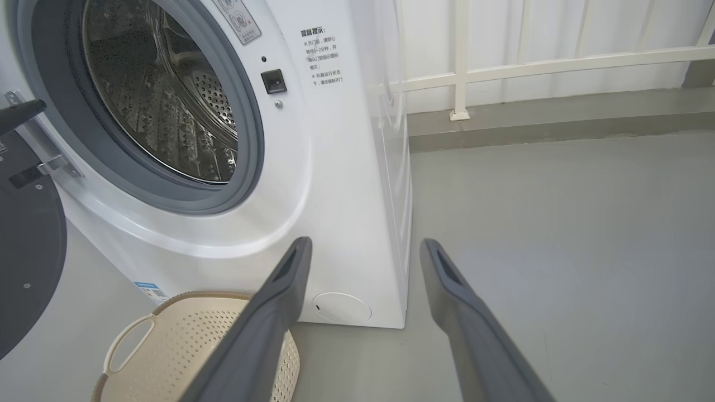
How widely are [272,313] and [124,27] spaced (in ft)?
2.401

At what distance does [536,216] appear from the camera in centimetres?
67.4

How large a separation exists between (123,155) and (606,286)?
0.882m

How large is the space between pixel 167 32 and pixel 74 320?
0.785 meters

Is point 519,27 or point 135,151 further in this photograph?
point 519,27

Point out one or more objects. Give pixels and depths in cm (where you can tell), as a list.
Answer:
- washing machine door (25, 263)
- basket (185, 346): 52.8 cm
- white railing (458, 62): 93.9 cm

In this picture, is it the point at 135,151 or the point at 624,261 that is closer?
the point at 135,151

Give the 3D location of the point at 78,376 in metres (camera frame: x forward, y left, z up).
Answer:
(0.563, 0.619, -0.385)

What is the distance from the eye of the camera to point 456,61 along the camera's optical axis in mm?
950

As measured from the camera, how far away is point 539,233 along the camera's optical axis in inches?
24.76

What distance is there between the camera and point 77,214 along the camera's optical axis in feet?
1.504

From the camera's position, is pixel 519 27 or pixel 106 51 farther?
pixel 519 27

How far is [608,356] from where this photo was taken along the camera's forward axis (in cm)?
40.3

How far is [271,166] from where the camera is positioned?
344 mm

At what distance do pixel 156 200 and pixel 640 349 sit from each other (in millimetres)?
793

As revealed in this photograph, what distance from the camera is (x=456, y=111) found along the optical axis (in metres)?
1.032

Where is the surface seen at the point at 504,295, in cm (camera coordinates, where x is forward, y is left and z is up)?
(52.5, -28.4, -18.0)

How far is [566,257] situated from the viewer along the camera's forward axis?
561 mm
